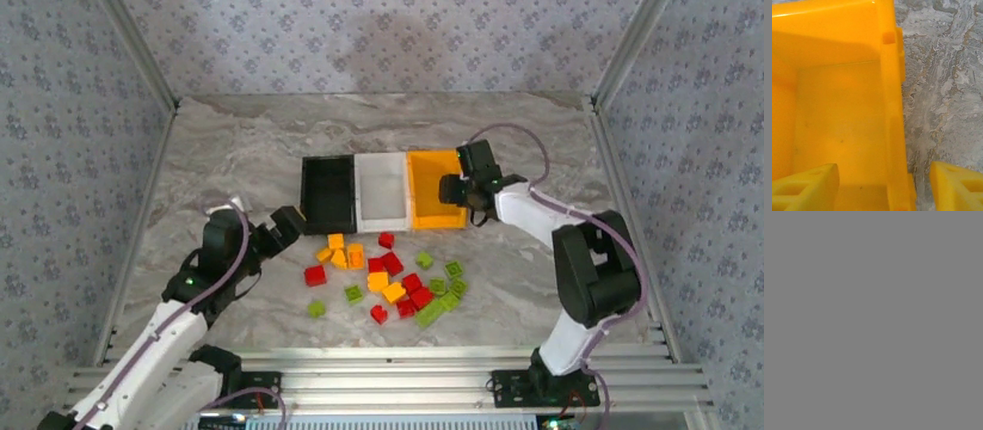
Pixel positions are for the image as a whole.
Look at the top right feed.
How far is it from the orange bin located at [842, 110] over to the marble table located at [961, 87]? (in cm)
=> 11.4
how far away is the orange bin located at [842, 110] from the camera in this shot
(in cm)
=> 16.9
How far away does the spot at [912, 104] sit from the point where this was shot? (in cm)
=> 16.2
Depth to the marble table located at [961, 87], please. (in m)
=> 0.156
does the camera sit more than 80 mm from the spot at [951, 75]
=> yes
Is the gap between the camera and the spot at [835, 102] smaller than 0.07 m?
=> no
